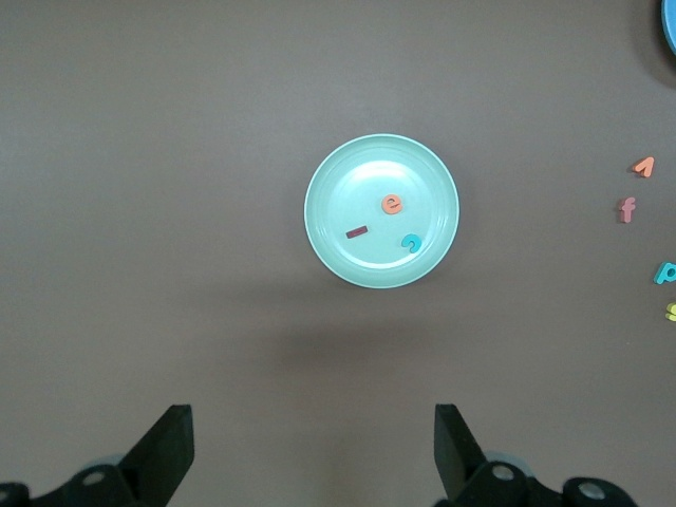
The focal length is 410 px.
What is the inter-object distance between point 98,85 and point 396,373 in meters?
0.556

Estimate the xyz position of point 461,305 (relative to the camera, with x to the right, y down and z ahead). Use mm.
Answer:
(166, 66, 567)

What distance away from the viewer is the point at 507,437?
598mm

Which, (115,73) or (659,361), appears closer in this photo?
(115,73)

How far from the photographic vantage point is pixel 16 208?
55.2 cm

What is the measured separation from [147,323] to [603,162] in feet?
2.161

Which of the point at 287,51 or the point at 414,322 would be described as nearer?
the point at 287,51

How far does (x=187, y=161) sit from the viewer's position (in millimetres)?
539

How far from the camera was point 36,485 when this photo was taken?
618 millimetres

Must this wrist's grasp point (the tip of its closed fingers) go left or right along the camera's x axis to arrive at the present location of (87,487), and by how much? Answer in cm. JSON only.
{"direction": "left", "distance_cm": 5.2}

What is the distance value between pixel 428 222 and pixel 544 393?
0.305 meters

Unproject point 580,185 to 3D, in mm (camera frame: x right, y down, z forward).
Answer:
(317, -97, 539)

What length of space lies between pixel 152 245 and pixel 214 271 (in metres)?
0.092

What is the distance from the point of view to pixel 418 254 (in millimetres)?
545

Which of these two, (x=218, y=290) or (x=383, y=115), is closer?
(x=383, y=115)

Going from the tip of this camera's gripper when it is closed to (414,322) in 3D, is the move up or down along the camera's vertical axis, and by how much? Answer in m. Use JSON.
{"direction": "down", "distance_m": 0.028}

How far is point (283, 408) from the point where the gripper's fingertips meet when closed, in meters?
0.463

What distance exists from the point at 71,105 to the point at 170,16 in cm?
17.4

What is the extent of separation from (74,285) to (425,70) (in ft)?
1.828

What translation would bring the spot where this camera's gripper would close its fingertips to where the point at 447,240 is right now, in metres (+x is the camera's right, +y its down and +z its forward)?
(0.147, -0.085, 0.365)

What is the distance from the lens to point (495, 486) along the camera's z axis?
3.89 inches

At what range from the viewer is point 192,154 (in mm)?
538

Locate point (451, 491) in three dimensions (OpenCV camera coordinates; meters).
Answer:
(0.034, 0.072, 0.126)

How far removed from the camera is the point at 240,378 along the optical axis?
588 mm

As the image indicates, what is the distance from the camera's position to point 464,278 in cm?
56.1
